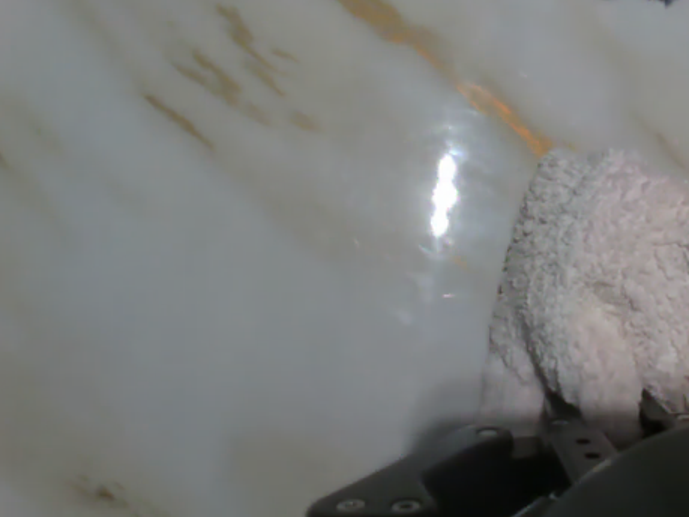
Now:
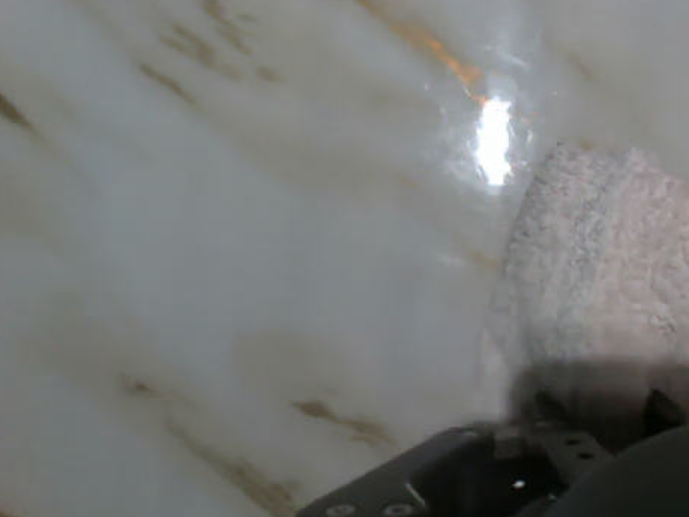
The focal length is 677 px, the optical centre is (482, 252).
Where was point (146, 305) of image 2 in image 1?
[121, 388]
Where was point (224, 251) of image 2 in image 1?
[227, 326]
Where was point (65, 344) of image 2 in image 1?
[10, 431]
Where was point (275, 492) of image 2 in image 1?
out of view
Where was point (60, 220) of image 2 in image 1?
[22, 274]
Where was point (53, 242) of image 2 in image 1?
[9, 301]
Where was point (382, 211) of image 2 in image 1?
[424, 289]
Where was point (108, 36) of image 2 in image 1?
[109, 58]
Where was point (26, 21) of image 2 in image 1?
[8, 30]
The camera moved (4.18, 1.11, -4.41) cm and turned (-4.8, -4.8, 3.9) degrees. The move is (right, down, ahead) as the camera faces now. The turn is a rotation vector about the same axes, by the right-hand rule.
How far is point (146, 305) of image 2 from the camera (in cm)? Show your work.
Match in image 1: (121, 388)
Lens distortion: small
Without the rotation = (121, 388) rotated by (4.8, 4.8, -3.9) degrees = (203, 347)
Shift in x = 203 - 146 = 57 px
Pixels from centre = 203 - 482 = -279 px
Depth = (focal length * move right - pixels from centre * move ahead) / shift = (677 * 4.18 - (-279) * (-4.41)) / 57 = (2829.86 - 1230.39) / 57 = 1599.47 / 57 = 28.1 cm
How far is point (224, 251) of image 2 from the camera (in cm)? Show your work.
Match in image 1: (227, 326)
Lens distortion: small
Without the rotation = (227, 326) rotated by (4.8, 4.8, -3.9) degrees = (295, 282)
Shift in x = 295 - 224 = 71 px
Pixels from centre = 295 - 482 = -187 px
Depth = (focal length * move right - pixels from centre * move ahead) / shift = (677 * 4.18 - (-187) * (-4.41)) / 71 = (2829.86 - 824.67) / 71 = 2005.19 / 71 = 28.2 cm
